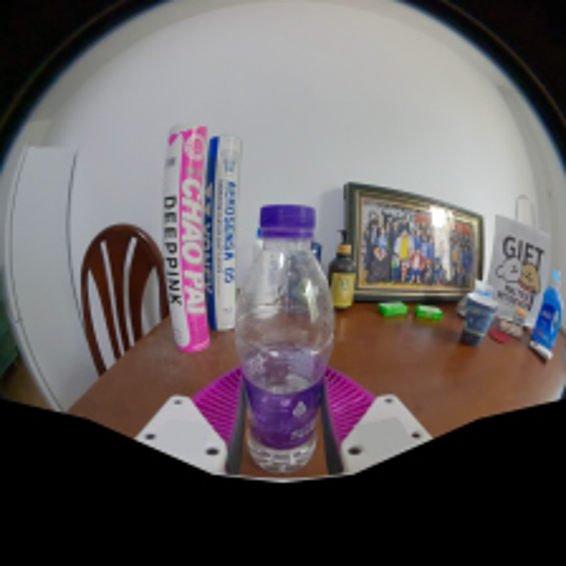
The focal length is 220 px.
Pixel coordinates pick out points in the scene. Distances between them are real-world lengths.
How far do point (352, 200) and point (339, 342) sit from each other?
387 millimetres

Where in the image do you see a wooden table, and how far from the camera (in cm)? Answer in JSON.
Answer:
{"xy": [418, 355], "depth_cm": 35.2}

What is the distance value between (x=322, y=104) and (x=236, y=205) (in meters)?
0.511

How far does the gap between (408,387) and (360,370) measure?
8.8cm

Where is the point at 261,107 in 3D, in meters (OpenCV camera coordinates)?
(-0.074, -0.567, 0.546)

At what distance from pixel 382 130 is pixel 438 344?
675 mm

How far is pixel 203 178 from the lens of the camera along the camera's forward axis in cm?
30.4

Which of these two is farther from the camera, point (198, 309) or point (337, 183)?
point (337, 183)

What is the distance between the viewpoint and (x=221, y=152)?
1.129 ft

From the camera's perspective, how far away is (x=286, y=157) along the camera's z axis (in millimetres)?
597

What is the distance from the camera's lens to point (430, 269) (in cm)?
60.3

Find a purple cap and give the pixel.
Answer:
(286, 223)

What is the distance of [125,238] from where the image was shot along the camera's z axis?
0.548 metres

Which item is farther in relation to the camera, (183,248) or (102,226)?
(102,226)

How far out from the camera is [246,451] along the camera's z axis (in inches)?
6.91

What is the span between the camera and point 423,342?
1.298ft

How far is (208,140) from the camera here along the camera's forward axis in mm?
573

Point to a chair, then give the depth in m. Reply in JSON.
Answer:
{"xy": [117, 284], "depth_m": 0.571}

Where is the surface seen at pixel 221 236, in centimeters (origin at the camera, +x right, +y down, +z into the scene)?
(-11.6, -8.3, 38.8)

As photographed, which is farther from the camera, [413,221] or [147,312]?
[147,312]

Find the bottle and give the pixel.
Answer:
(284, 337)
